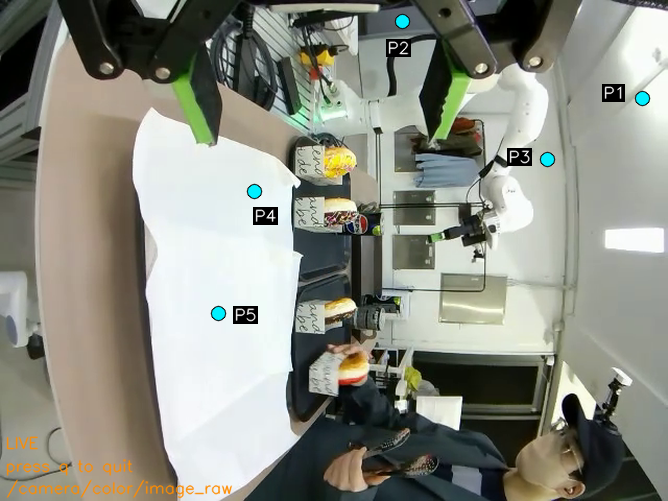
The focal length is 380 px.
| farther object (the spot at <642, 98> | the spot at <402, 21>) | The spot at <402, 21> |
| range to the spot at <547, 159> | 371.9 centimetres |
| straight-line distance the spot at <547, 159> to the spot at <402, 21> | 232.5 centimetres |
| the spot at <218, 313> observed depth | 41.2 centimetres |
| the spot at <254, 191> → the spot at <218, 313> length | 16.4 centimetres |
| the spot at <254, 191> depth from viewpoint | 48.0 centimetres |
